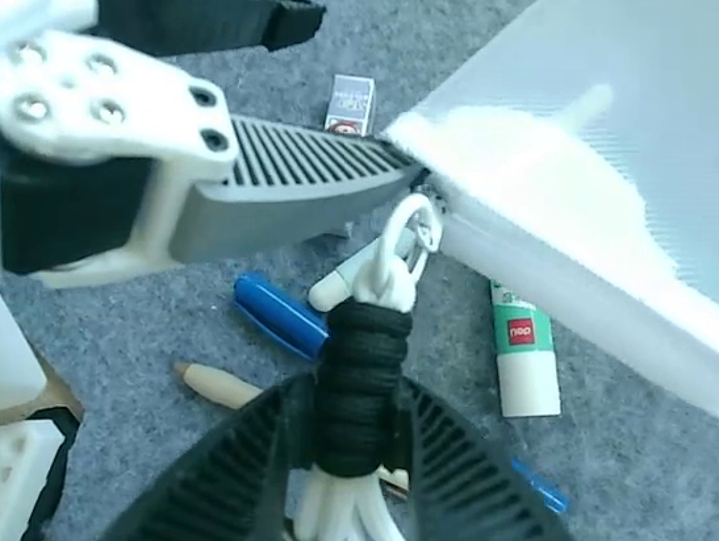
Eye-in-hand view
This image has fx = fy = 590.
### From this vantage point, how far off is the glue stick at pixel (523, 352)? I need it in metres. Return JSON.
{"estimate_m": 0.198}

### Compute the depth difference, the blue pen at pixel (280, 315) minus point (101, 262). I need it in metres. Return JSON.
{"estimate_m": 0.098}

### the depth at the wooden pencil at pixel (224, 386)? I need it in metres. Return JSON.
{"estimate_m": 0.210}

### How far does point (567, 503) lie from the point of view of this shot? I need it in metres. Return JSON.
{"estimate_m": 0.200}

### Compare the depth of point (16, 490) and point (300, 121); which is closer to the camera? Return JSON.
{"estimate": "point (16, 490)"}

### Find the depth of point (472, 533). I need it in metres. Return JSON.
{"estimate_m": 0.083}

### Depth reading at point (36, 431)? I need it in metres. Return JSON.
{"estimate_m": 0.205}

